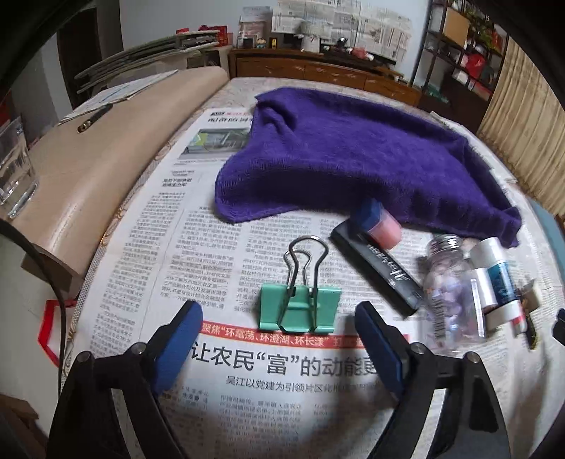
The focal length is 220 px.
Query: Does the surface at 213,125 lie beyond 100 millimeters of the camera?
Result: yes
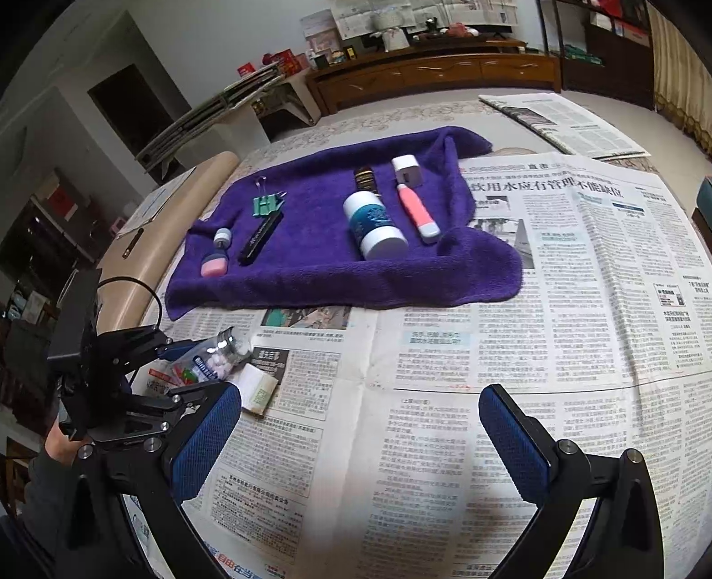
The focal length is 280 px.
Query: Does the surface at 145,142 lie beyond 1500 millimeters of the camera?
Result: yes
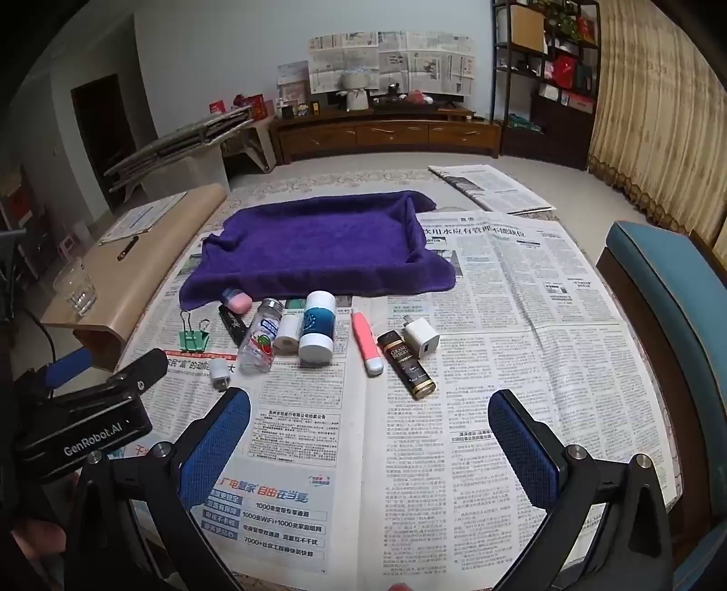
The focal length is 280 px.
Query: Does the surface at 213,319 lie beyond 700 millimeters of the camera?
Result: no
